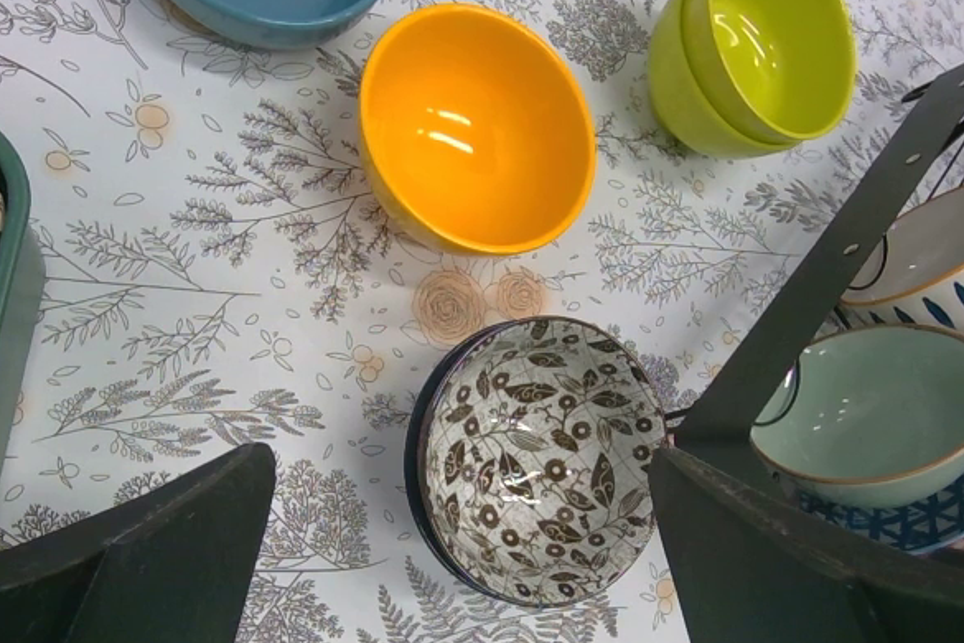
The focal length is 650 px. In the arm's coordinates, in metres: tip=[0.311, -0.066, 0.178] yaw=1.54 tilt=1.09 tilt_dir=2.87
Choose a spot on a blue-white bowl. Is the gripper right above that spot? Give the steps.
Blue-white bowl: at (269, 22)
Going straight down, the gripper lands at: (314, 473)
Gap right in the picture ≈ -0.038 m
Gap up in the picture ≈ 0.180 m
Picture right, in the arm's axes = (cos(yaw), sin(yaw)) = (cos(1.54), sin(1.54)) = (0.031, 1.000)
Picture up, in the arm's axes = (-sin(yaw), cos(yaw)) = (-1.000, 0.031)
Move = gap right * picture right + gap up * picture up = -0.038 * (0.031, 1.000) + 0.180 * (-1.000, 0.031) = (-0.181, -0.032) m
Target = tip + move = (0.311, -0.066) + (-0.181, -0.032) = (0.130, -0.098) m
Distance to move = sqrt((-0.181)^2 + (-0.032)^2) = 0.184 m
Lined up (within 0.02 m)? 0.184 >= 0.02, so no
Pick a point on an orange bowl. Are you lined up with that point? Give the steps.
Orange bowl: at (477, 122)
Going straight down, the gripper lands at: (314, 473)
Gap right in the picture ≈ 0.063 m
Gap up in the picture ≈ 0.169 m
Picture right, in the arm's axes = (cos(yaw), sin(yaw)) = (cos(1.54), sin(1.54)) = (0.031, 1.000)
Picture up, in the arm's axes = (-sin(yaw), cos(yaw)) = (-1.000, 0.031)
Move = gap right * picture right + gap up * picture up = 0.063 * (0.031, 1.000) + 0.169 * (-1.000, 0.031) = (-0.167, 0.068) m
Target = tip + move = (0.311, -0.066) + (-0.167, 0.068) = (0.144, 0.002) m
Distance to move = sqrt((-0.167)^2 + 0.068^2) = 0.180 m
Lined up (within 0.02 m)? 0.180 >= 0.02, so no
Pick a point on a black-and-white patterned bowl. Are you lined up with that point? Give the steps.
Black-and-white patterned bowl: at (536, 436)
Going straight down, the gripper lands at: (314, 473)
Gap right in the picture ≈ 0.098 m
Gap up in the picture ≈ 0.019 m
Picture right, in the arm's axes = (cos(yaw), sin(yaw)) = (cos(1.54), sin(1.54)) = (0.031, 1.000)
Picture up, in the arm's axes = (-sin(yaw), cos(yaw)) = (-1.000, 0.031)
Move = gap right * picture right + gap up * picture up = 0.098 * (0.031, 1.000) + 0.019 * (-1.000, 0.031) = (-0.016, 0.099) m
Target = tip + move = (0.311, -0.066) + (-0.016, 0.099) = (0.295, 0.033) m
Distance to move = sqrt((-0.016)^2 + 0.099^2) = 0.100 m
Lined up (within 0.02 m)? 0.100 >= 0.02, so no
